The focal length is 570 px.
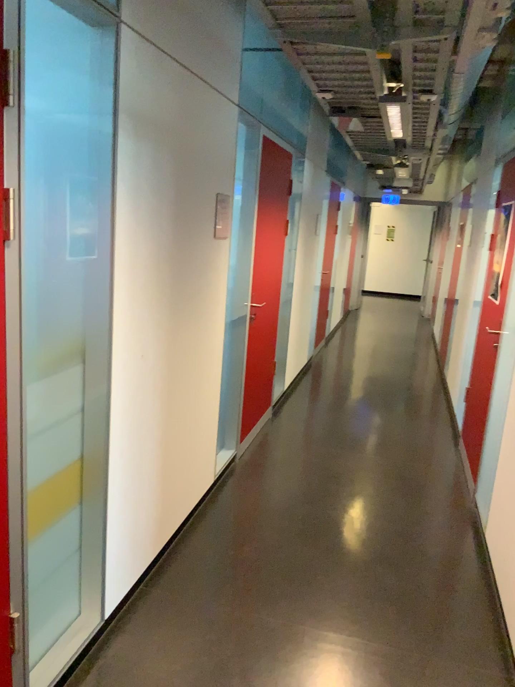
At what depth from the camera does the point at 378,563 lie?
9.08ft

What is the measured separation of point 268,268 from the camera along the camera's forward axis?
4.24 metres

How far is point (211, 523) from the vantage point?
120 inches

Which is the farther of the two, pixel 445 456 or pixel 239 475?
pixel 445 456

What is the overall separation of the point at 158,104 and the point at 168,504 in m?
1.76

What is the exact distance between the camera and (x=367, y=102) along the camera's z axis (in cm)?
331

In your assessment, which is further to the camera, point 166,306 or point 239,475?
point 239,475

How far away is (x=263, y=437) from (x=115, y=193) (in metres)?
2.79

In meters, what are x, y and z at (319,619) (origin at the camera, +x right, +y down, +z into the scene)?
(0.26, 1.17, 2.35)

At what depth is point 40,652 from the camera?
193 cm

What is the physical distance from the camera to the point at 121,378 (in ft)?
6.86

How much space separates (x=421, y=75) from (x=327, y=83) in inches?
20.1

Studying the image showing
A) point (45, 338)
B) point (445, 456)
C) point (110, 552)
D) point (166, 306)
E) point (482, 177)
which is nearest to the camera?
point (45, 338)

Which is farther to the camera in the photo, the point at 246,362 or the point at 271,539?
the point at 246,362

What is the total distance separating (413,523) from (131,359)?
6.37ft

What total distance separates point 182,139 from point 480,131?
3.20 metres

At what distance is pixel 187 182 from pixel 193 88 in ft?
1.23

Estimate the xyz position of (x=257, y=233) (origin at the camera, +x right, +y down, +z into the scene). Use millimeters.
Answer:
(7, -700, 3906)

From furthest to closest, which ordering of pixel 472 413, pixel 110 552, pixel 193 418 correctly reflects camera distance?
pixel 472 413 → pixel 193 418 → pixel 110 552

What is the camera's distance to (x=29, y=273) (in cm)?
146

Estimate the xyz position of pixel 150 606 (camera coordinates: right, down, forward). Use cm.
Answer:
(-44, 111, 235)

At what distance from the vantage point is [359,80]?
284cm

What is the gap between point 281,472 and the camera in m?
3.73
